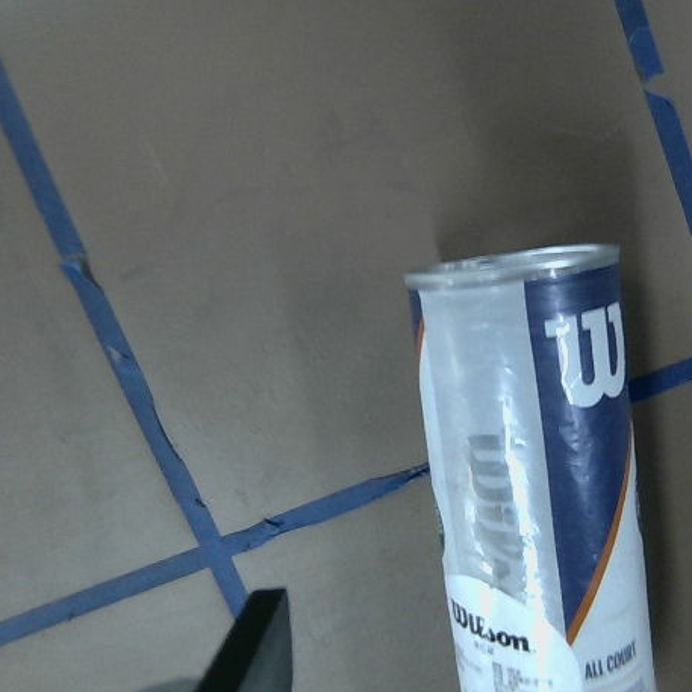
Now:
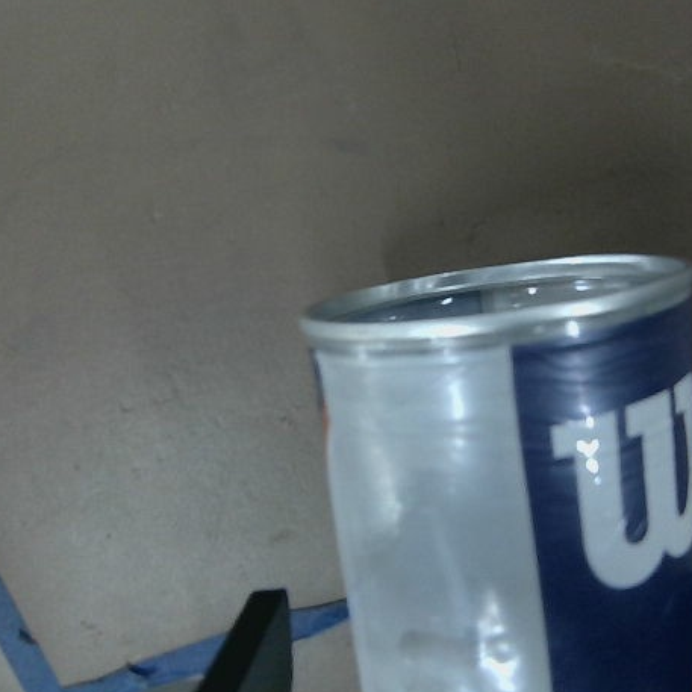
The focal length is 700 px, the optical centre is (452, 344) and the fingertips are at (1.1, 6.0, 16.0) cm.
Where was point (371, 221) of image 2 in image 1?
[420, 231]
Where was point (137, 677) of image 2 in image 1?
[271, 527]
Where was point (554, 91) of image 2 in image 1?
[527, 149]
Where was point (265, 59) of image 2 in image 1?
[353, 137]
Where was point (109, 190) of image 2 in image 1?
[259, 216]
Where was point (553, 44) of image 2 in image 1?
[524, 122]
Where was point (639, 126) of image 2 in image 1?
[580, 168]
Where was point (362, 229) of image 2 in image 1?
[415, 236]
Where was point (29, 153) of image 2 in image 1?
[210, 196]
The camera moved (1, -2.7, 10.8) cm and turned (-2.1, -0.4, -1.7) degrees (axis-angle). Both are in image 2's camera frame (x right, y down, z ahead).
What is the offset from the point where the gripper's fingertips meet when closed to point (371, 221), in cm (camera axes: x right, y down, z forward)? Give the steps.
Match in image 1: (420, 231)
Lens distortion: small
With the camera's turn undone = (420, 231) rotated by (2.1, 0.4, 1.7) degrees = (428, 204)
Parallax in x = 428 − 371 = 57 px
Pixels from centre = 428 − 452 = -24 px
Depth = (focal length × move right − pixels from centre × move ahead) ÷ parallax = (700 × 1 − (-24) × 10.8) ÷ 57 = (700 − (-259.2)) ÷ 57 = 959.2 ÷ 57 = 16.8 cm
Right of the camera = (x − centre x) × depth ÷ focal length = (371 − 452) × 16.8 ÷ 700 = -1.9 cm
Down from the camera = (y − centre y) × depth ÷ focal length = (221 − 344) × 16.8 ÷ 700 = -3.0 cm
Offset = (right, down, depth) − fingertips = (-1.9, -3.0, 16.8) − (1.1, 6.0, 16.0) = (-3.0, -9.0, 0.8) cm
Between the fingers? no
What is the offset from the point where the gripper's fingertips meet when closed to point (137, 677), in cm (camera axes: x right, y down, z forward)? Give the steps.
Match in image 1: (271, 527)
Lens distortion: small
With the camera's turn undone = (271, 527) rotated by (2.1, 0.4, 1.7) degrees = (273, 494)
Parallax in y = 494 − 677 = -183 px
Pixels from centre = 494 − 344 = 150 px
Depth = (focal length × move down − pixels from centre × move ahead) ÷ parallax = (700 × (-2.7) − 150 × 10.8) ÷ (-183) = (-1890 − 1620) ÷ (-183) = -3510 ÷ (-183) = 19.2 cm
Right of the camera = (x − centre x) × depth ÷ focal length = (137 − 452) × 19.2 ÷ 700 = -8.6 cm
Down from the camera = (y − centre y) × depth ÷ focal length = (677 − 344) × 19.2 ÷ 700 = 9.1 cm
Offset = (right, down, depth) − fingertips = (-8.6, 9.1, 19.2) − (1.1, 6.0, 16.0) = (-9.7, 3.1, 3.2) cm
Between the fingers? no
